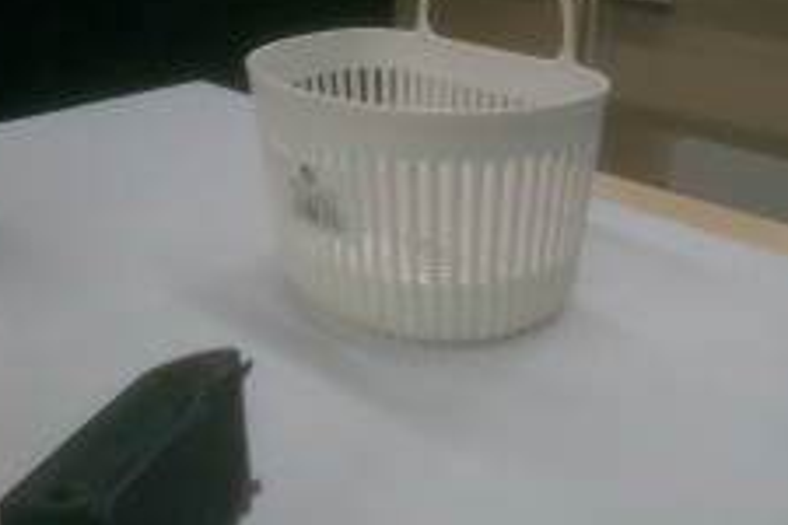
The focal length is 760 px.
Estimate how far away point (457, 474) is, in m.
0.263
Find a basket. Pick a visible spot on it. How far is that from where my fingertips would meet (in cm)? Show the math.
Where the fingertips would meet: at (524, 383), depth ≈ 11.2 cm
Basket: at (425, 131), depth ≈ 26.6 cm
Ahead = object depth − fingertip depth = 26.6 − 11.2 = 15.4 cm
Right of the fingertips ≈ -2.2 cm
Down from the fingertips ≈ -7.9 cm
Distance = √(ahead² + right² + down²) = √(15.4² + (-2.2)² + (-7.9)²) = 17.4 cm
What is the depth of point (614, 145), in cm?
202.0
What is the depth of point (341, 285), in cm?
32.5
